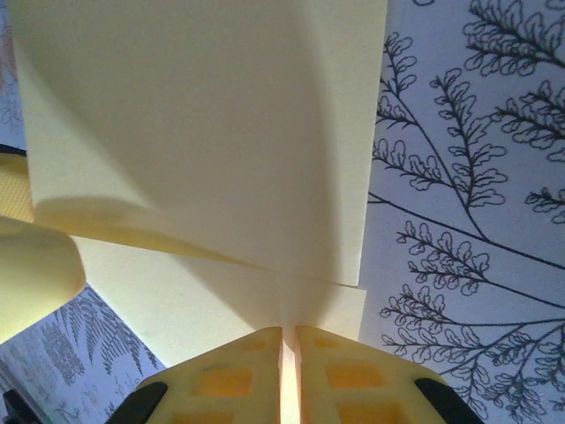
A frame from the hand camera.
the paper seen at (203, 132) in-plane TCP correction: Left by 0.024 metres; up by 0.051 metres
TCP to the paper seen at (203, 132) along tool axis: 0.026 metres
